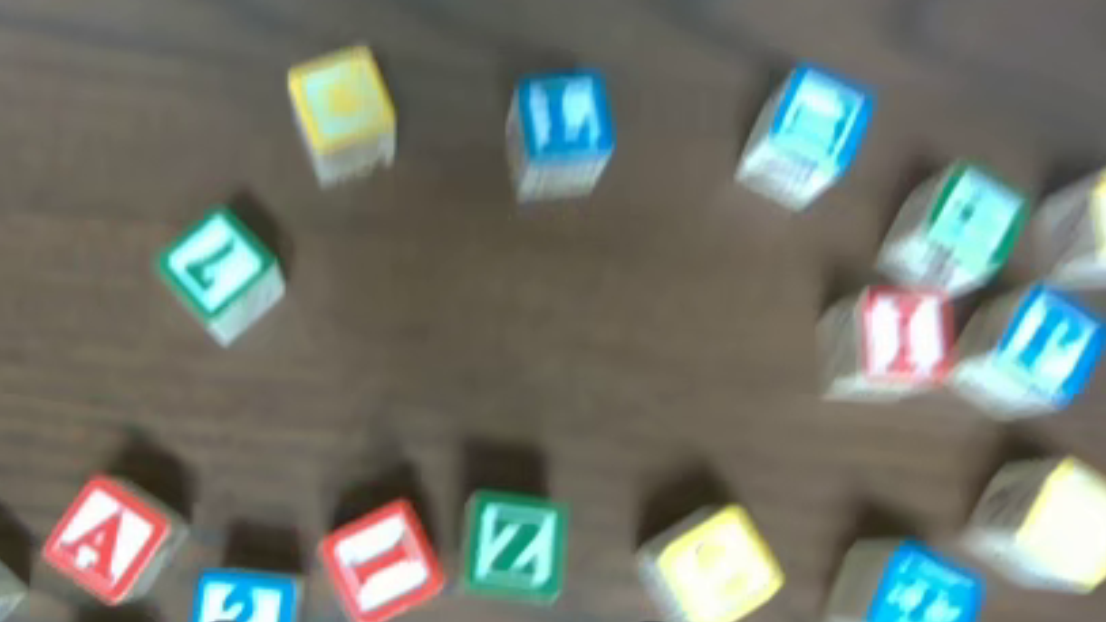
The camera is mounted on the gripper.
Compared with the wooden block seen at x=341, y=99, the wooden cube seen at x=1053, y=520 sits to the right in the photo.
The vertical direction in the picture that takes the wooden block seen at x=341, y=99 to the wooden cube seen at x=1053, y=520 is down.
